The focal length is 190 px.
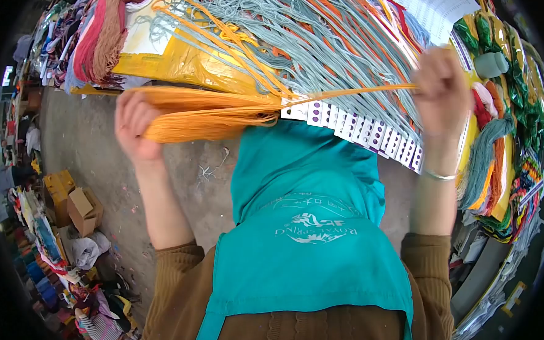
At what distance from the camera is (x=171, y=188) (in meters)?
0.303

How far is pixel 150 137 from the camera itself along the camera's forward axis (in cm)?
24.6

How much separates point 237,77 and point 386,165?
39.36 inches

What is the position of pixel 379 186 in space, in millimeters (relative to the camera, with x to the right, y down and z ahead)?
(288, 48, 447)

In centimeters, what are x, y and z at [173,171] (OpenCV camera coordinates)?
(-63.5, 1.6, 110.9)

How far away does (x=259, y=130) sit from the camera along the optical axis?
0.484 m

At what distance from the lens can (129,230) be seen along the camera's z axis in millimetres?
1284

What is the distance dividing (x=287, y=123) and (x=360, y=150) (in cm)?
21.1

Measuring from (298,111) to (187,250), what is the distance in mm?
336

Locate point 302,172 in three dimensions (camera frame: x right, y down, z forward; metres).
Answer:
(0.072, 0.005, 0.440)

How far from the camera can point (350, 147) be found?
1.565 ft

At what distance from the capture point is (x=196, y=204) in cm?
113.2

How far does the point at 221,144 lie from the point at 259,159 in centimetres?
61.6

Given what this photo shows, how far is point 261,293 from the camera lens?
0.522 ft

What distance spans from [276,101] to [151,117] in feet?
0.698

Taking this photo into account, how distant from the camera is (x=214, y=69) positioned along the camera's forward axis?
323 mm

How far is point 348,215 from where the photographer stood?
27.6 cm
